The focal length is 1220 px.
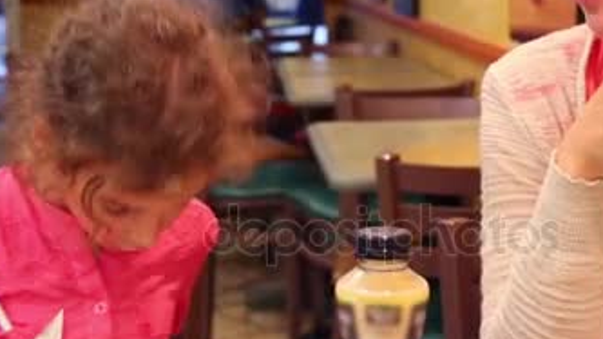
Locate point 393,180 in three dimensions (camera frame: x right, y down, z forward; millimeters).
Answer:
(220, 26, 2911)

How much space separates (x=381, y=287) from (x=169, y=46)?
31 cm

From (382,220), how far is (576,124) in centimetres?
176

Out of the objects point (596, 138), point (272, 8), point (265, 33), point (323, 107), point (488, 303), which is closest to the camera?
point (596, 138)

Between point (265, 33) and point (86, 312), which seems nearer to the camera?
point (86, 312)

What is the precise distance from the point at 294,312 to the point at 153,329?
3.10 metres

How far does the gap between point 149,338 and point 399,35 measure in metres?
6.36

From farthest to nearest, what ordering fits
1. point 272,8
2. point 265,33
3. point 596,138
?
point 272,8
point 265,33
point 596,138

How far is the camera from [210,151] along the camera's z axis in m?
1.20

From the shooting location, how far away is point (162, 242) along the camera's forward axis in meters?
1.57

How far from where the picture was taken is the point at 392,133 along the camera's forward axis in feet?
12.7

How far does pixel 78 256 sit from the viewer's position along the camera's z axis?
148cm

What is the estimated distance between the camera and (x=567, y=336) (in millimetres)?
1244

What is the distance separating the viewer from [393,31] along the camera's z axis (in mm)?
8011

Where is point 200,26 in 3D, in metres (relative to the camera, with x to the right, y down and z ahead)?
(-0.10, -0.15, 1.27)

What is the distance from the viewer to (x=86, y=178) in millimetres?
1236

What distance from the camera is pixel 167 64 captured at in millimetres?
1171

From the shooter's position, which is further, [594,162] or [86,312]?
[86,312]

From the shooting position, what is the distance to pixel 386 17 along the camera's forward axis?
8.17 meters

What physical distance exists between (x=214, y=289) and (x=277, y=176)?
549 mm

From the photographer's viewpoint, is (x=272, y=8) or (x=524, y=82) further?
(x=272, y=8)

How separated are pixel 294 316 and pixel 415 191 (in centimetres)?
180

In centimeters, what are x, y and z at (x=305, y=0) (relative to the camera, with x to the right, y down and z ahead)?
(3, -148, 1074)
